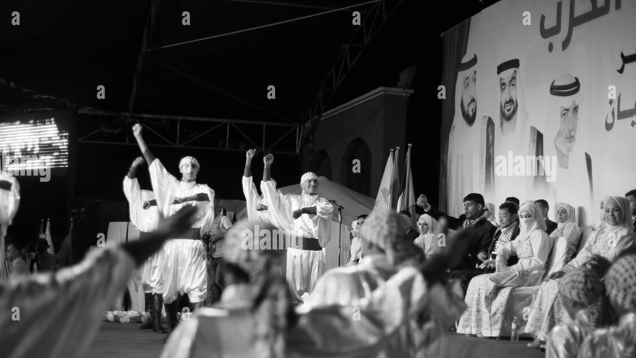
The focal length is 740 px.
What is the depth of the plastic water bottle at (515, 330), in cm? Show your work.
Edge pixels: (515, 316), (514, 341)
True span ≈ 22.4 cm
Span in the image = √((515 - 514)² + (341 - 316)²) = 25 px
Distance from the camera = focal length × true span / span in the image = 740 × 22.4 / 25 = 663.0 cm
